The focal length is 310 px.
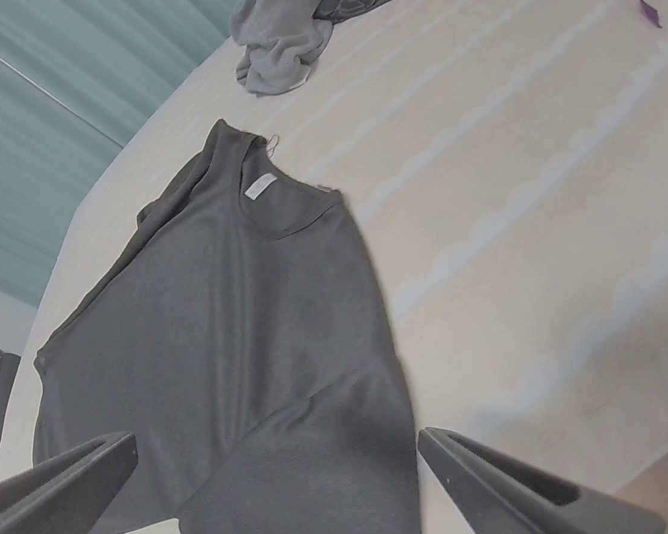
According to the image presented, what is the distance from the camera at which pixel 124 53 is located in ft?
3.546

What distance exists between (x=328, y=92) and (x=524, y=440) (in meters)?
0.361

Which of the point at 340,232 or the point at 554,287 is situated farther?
the point at 340,232

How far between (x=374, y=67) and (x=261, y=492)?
39.4cm

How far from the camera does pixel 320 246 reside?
225mm

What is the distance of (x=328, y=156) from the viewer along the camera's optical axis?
0.278m

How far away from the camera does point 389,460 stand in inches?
5.15

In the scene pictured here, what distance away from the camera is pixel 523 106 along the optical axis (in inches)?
7.67

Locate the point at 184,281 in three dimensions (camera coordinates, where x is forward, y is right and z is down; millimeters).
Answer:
(291, -151, 14)

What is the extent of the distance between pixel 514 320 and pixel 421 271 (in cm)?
5.8

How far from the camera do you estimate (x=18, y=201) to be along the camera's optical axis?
49.30 inches

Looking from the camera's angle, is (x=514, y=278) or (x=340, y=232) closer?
(x=514, y=278)

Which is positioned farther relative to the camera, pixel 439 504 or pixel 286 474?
pixel 286 474

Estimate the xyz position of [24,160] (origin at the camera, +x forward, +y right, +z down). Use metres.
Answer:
(1.139, -1.670, -0.637)

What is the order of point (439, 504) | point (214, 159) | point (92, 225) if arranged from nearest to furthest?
point (439, 504) → point (214, 159) → point (92, 225)

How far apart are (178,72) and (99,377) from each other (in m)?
1.528

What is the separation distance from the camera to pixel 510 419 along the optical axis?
12.3cm

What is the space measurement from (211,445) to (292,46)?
18.07 inches

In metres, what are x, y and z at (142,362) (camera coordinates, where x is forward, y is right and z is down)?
(0.266, -0.191, 0.097)

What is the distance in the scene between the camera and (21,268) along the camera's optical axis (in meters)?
1.539

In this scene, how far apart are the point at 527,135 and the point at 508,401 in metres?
0.162

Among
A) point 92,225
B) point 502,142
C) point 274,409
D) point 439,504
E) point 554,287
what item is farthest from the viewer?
point 92,225

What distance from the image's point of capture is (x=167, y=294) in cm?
29.7
